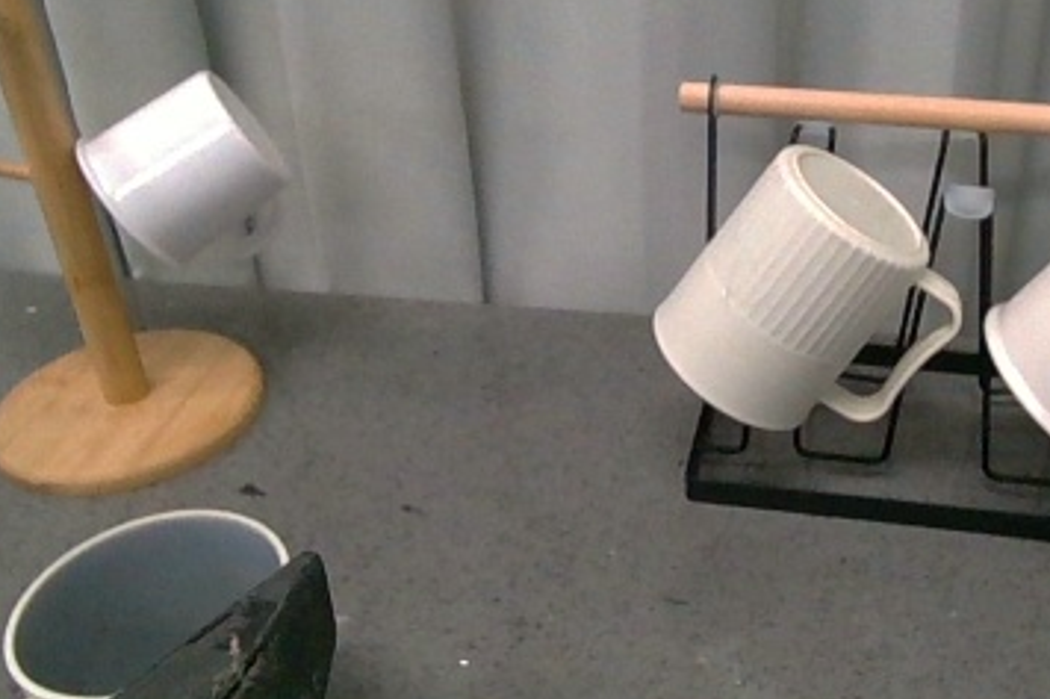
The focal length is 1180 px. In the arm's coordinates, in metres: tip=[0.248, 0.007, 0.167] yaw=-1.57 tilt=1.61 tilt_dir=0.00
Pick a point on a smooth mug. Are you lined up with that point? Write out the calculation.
Smooth mug: pixel (151, 579)
Going straight down, the gripper lands: below the image
Error right in the image ≈ -0.197 m
Error up in the image ≈ 0.229 m
Image right, in the arm's axes = (cos(yaw), sin(yaw)) = (cos(-1.57), sin(-1.57)) = (0.001, -1.000)
Image up, in the arm's axes = (-sin(yaw), cos(yaw)) = (1.000, 0.001)
Move = error right * image right + error up * image up = -0.197 * (0.001, -1.000) + 0.229 * (1.000, 0.001) = (0.229, 0.197) m
New position = tip + move = (0.248, 0.007) + (0.229, 0.197) = (0.477, 0.204) m
Length of the move = sqrt(0.229^2 + 0.197^2) = 0.302 m
Lined up (within 0.02 m)? 0.302 >= 0.02, so no
